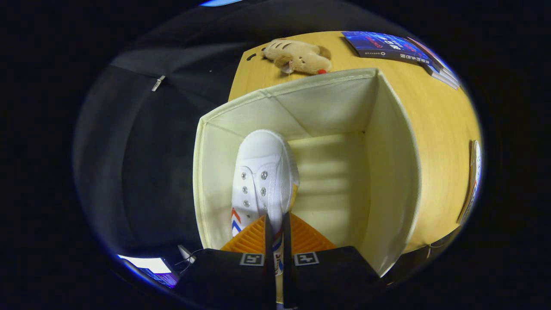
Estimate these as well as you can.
Is it the case that the spot at <176, 139> lies farther from the camera than the tan plush toy located at <299, 56>? (yes/no)
Yes
Say whether the spot at <324, 57> sits closer to the lens than the spot at <382, 76> does. (yes/no)
No
The spot at <184, 89> vs the spot at <328, 251>, which is nearer the lens?
The spot at <328, 251>
Check: the spot at <210, 97> nearer than 200 centimetres to camera? (yes/no)
Yes
